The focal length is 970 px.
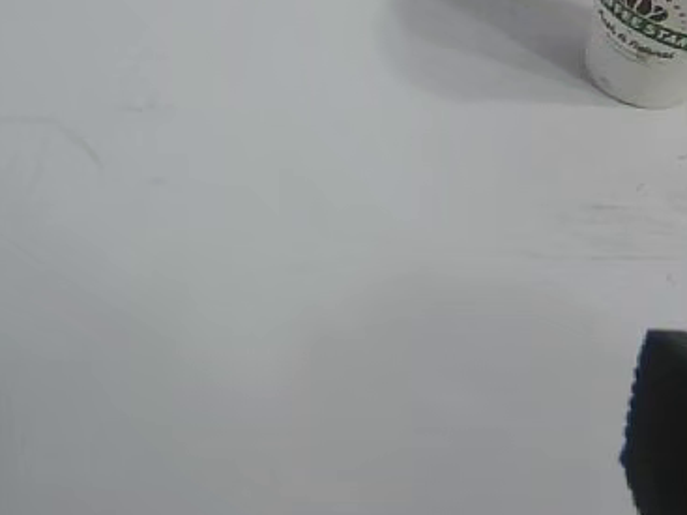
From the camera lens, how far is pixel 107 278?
0.41m

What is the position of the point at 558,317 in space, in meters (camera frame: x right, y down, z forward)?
(0.089, 0.024, 0.411)

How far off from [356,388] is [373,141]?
0.404ft

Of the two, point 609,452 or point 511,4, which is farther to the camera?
point 511,4

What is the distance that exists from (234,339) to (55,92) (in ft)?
0.53

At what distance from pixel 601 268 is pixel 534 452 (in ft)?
0.29

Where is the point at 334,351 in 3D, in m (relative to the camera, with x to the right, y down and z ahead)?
(-0.004, 0.038, 0.400)

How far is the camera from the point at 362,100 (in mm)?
466

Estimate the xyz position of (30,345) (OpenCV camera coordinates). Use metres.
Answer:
(-0.128, 0.036, 0.398)

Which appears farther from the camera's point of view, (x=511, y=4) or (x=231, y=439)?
(x=511, y=4)

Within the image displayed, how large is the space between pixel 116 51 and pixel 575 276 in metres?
0.25

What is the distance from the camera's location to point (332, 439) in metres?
0.38

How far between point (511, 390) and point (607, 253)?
0.260 feet

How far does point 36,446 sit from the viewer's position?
37.7 cm

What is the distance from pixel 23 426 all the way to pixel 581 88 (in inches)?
11.71

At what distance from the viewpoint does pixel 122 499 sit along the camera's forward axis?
1.209ft

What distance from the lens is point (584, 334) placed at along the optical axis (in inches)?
16.04

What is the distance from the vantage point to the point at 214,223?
0.43 meters

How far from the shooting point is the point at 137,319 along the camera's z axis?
405mm

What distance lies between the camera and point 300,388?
39.2 cm
